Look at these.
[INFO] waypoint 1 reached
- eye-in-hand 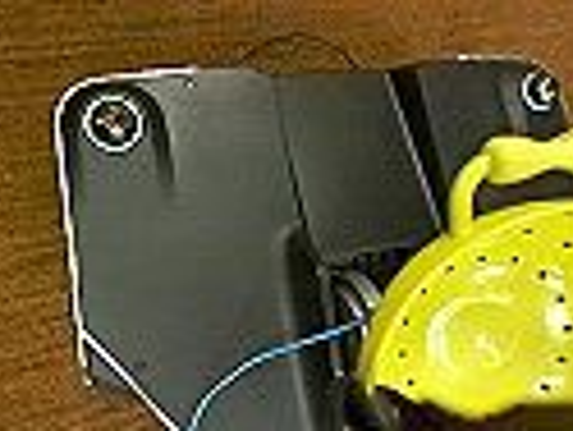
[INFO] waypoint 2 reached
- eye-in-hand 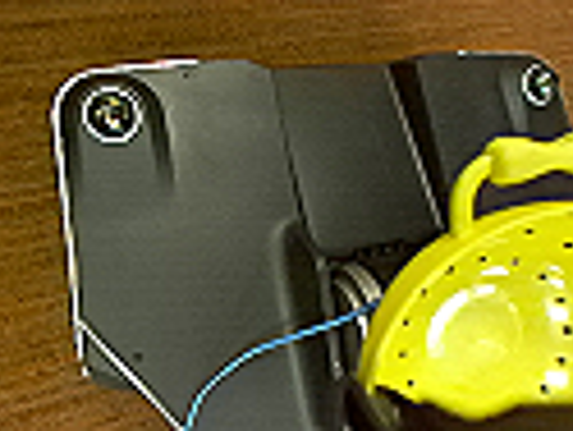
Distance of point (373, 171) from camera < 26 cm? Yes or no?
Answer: no
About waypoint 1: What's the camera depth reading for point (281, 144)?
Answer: Its depth is about 45.8 cm.
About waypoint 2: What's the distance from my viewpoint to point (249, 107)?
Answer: The camera is 45.6 cm from point (249, 107).
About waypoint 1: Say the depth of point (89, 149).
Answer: About 40.5 cm from the camera.
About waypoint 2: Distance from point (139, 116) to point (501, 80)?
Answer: 46.2 cm or so.
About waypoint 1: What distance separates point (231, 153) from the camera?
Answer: Depth: 44.2 cm.
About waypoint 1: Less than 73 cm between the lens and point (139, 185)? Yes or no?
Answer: yes
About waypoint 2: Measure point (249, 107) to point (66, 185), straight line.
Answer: My estimate is 20.0 cm.
